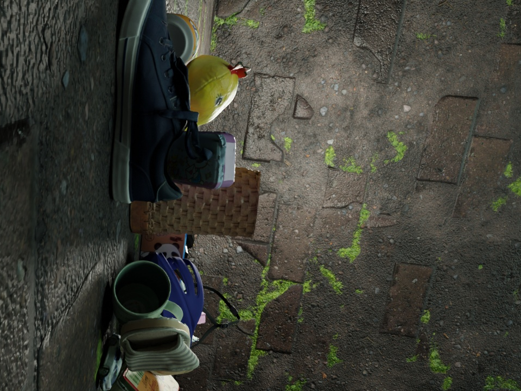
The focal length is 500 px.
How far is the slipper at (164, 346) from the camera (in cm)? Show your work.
Edges: (124, 359), (198, 359)
True size across the view ≈ 11.7 cm
Size in the image = 198 - 124 = 74 px
Depth = focal length * true size / size in the image = 500 * 11.7 / 74 = 79.1 cm
